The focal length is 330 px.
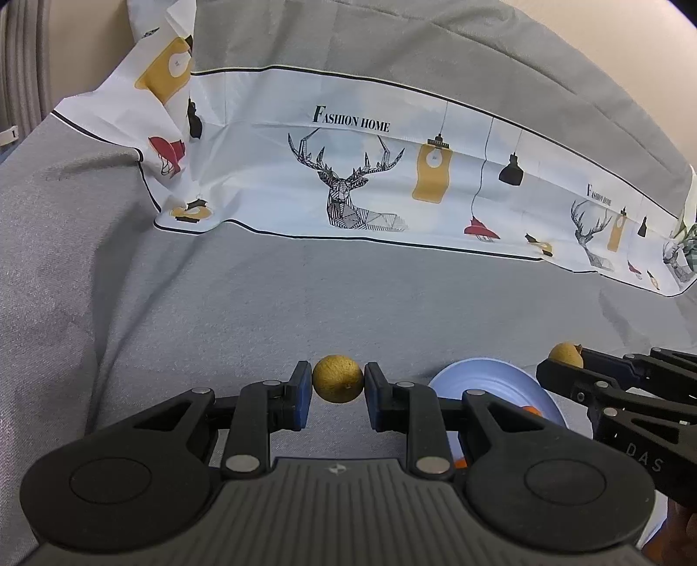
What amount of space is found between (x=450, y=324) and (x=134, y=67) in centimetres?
52.1

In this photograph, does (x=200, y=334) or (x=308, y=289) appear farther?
(x=308, y=289)

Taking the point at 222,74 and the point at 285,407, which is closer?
the point at 285,407

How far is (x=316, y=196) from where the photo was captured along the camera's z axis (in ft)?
1.620

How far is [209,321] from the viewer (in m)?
0.306

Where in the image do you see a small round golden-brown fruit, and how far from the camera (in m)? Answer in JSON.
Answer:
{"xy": [339, 380], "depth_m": 0.142}

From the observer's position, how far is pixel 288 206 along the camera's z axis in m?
0.465

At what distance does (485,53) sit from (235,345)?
0.590 m

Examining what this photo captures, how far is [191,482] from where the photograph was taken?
51mm

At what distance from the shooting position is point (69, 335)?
166mm

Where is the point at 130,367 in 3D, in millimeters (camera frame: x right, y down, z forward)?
(-195, 70, 247)

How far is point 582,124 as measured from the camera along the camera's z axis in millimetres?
481

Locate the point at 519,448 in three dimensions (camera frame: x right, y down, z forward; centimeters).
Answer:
(4.1, 3.6, 6.0)

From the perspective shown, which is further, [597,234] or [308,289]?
[597,234]

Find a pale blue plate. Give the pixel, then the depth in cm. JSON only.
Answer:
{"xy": [492, 379], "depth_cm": 31.9}

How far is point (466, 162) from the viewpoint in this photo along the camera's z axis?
1.706ft

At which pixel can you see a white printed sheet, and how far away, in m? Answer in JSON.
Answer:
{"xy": [370, 183], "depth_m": 0.511}

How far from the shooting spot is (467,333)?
37.4 centimetres

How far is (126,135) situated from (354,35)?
35.1 cm

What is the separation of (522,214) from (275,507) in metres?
0.693

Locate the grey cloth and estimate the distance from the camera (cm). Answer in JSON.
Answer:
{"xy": [174, 304], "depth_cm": 30.3}
